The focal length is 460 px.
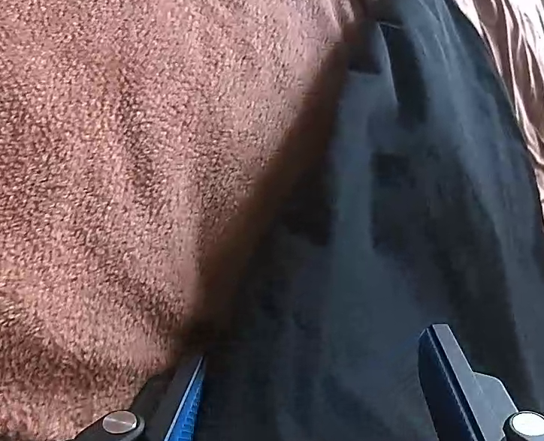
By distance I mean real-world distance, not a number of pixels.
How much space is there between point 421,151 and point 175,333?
0.119 meters

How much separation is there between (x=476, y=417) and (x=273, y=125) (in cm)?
11.1

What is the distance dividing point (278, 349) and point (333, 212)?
45 millimetres

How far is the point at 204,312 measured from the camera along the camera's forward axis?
0.385 feet

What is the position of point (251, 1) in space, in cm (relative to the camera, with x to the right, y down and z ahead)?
(-0.9, -8.1, 15.9)

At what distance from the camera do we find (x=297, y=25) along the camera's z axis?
0.179 meters

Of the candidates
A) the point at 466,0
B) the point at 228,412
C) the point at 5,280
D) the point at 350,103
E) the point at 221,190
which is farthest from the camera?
the point at 466,0

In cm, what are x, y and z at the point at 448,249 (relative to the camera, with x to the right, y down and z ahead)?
(6.9, 1.2, 17.3)

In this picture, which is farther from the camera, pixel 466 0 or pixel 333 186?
pixel 466 0

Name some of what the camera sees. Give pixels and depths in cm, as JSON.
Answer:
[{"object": "brown fleece blanket", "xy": [14, 67], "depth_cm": 8.5}, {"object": "black pants", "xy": [429, 217], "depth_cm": 17.1}]

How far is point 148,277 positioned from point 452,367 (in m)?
0.072

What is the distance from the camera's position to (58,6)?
0.097 m

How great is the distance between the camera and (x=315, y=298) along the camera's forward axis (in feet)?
0.408

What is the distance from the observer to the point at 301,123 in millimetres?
167

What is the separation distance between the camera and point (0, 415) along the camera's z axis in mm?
70

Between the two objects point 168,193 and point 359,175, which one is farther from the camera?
point 359,175

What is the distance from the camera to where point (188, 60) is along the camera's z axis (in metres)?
0.130

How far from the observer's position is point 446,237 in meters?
0.173
